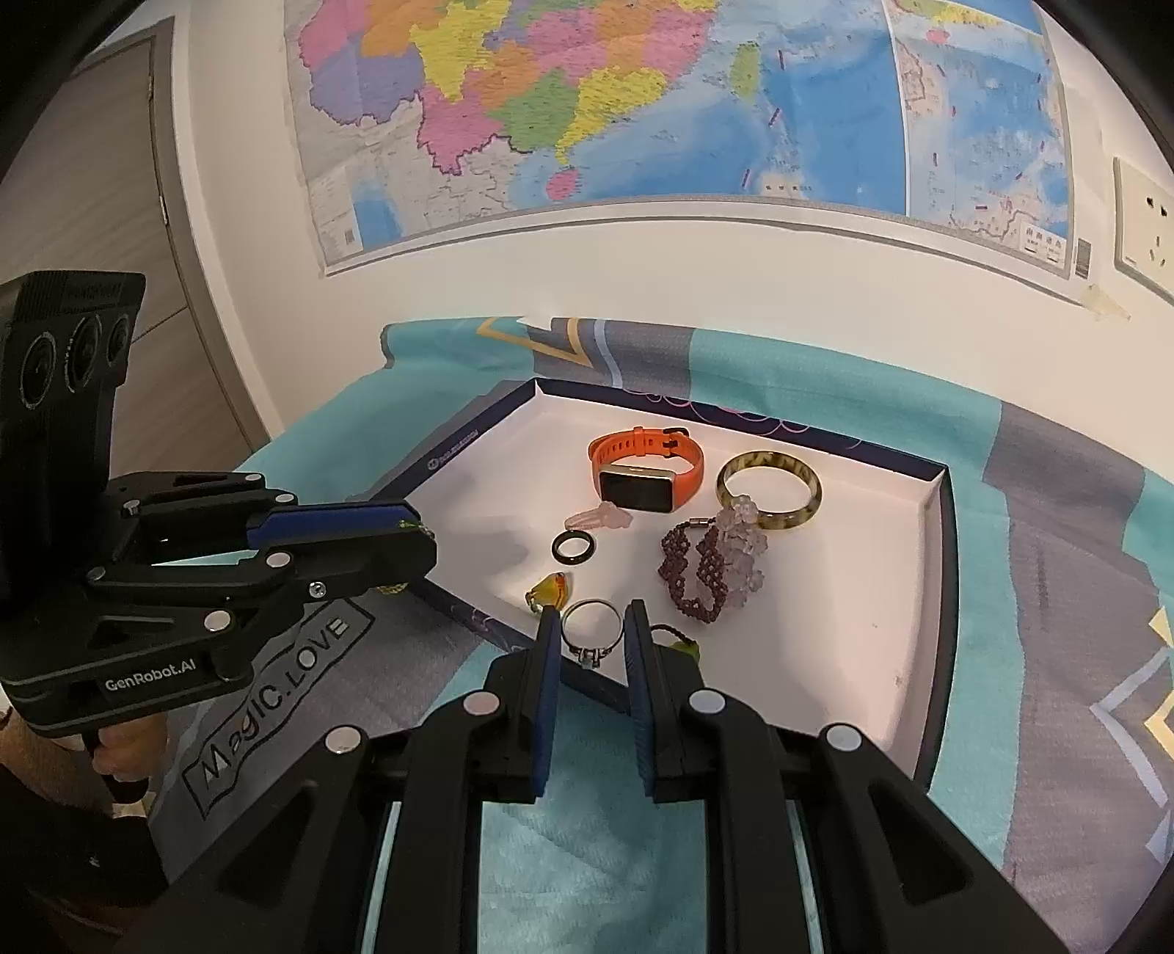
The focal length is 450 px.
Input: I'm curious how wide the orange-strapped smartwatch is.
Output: about 0.061 m
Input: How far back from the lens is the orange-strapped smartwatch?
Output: about 0.241 m
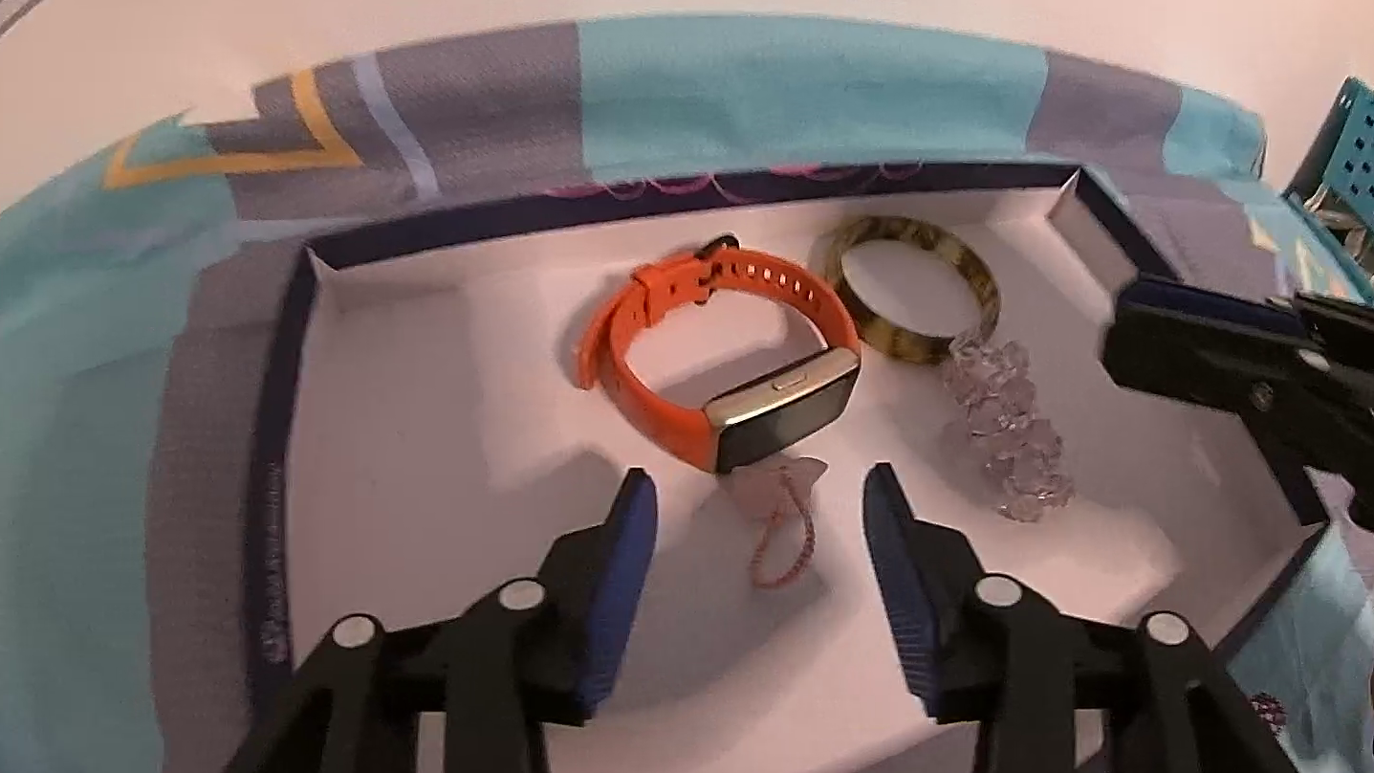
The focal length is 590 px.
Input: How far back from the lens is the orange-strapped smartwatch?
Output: about 0.132 m
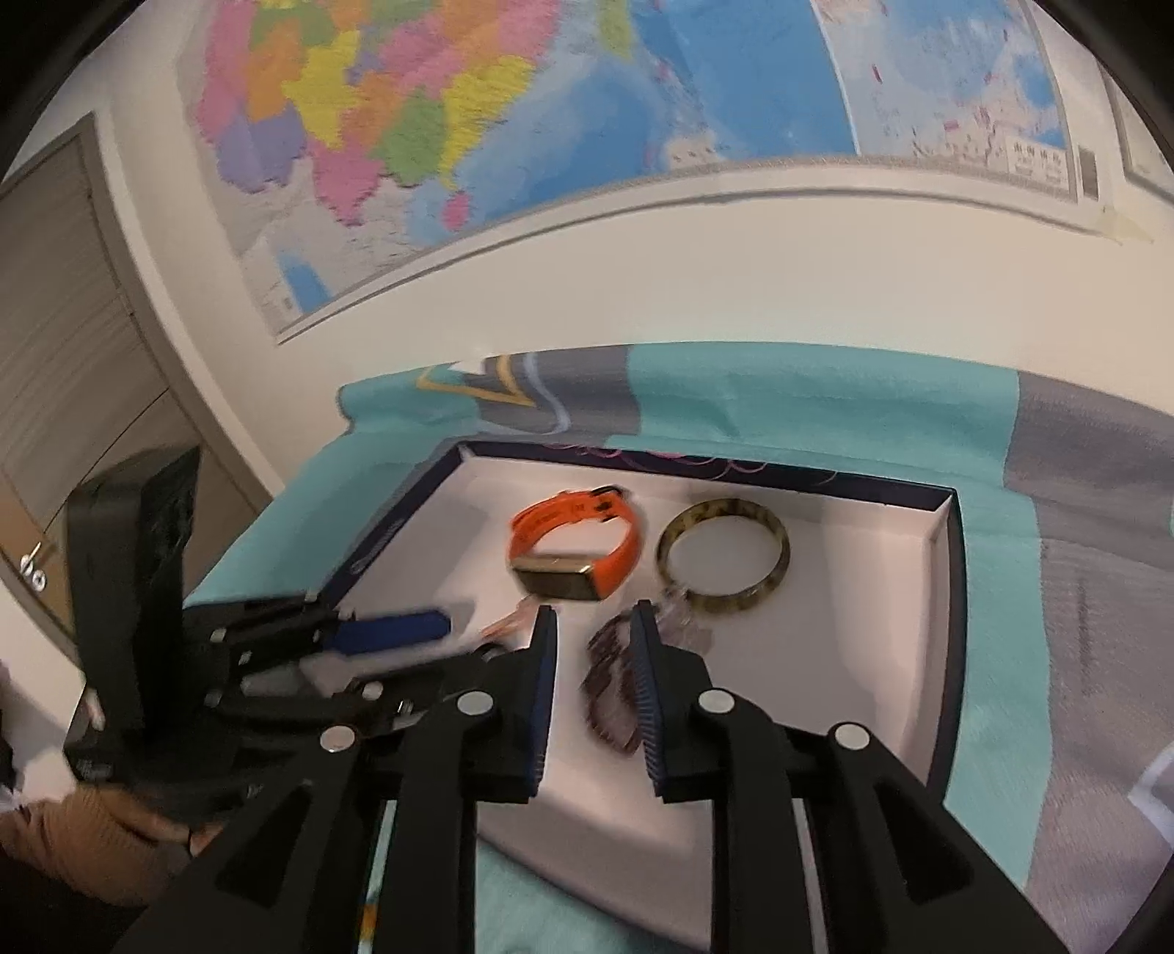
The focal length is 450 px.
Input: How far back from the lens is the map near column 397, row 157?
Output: about 0.257 m
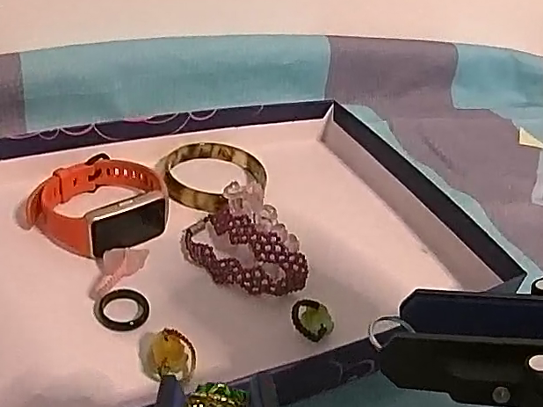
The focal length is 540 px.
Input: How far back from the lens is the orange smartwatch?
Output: about 0.259 m
